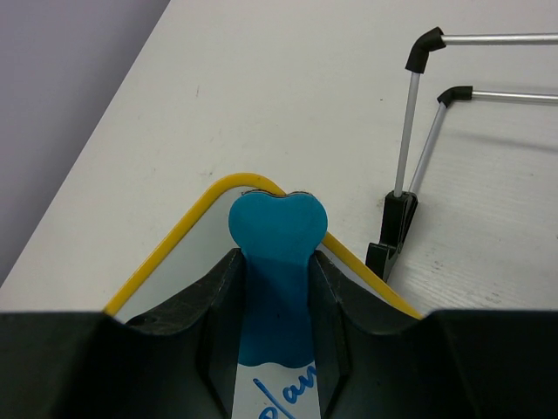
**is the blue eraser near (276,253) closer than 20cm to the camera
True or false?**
true

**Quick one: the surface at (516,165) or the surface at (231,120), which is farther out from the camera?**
surface at (231,120)

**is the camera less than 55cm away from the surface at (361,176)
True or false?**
true

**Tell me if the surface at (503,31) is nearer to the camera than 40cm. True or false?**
true

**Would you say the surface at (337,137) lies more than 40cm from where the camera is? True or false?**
false

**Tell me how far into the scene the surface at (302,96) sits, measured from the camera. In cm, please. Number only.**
35.1

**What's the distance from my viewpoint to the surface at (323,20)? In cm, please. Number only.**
37.8

